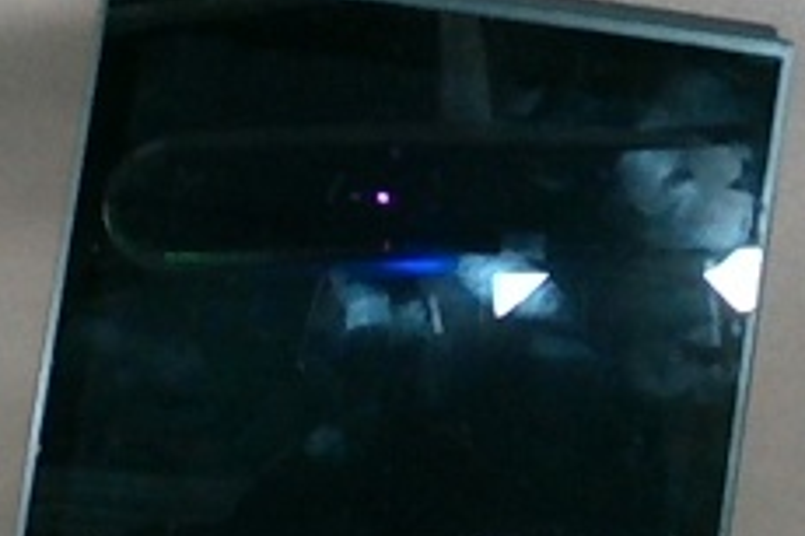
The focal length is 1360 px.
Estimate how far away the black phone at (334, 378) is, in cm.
13.7
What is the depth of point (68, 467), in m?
0.138
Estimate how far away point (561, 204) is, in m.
0.135
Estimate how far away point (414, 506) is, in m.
0.135
